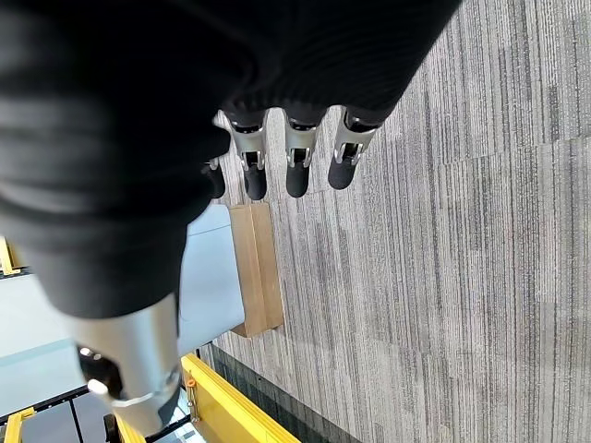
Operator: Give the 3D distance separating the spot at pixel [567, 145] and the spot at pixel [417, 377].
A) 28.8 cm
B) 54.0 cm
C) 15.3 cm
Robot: B) 54.0 cm
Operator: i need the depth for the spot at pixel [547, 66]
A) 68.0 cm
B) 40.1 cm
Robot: B) 40.1 cm
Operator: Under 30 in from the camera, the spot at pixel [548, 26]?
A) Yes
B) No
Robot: A) Yes
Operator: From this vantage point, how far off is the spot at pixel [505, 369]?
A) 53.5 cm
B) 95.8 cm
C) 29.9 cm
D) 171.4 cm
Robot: A) 53.5 cm
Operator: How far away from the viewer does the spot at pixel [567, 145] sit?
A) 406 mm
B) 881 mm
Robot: A) 406 mm
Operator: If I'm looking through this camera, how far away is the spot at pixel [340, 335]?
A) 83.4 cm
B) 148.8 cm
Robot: A) 83.4 cm
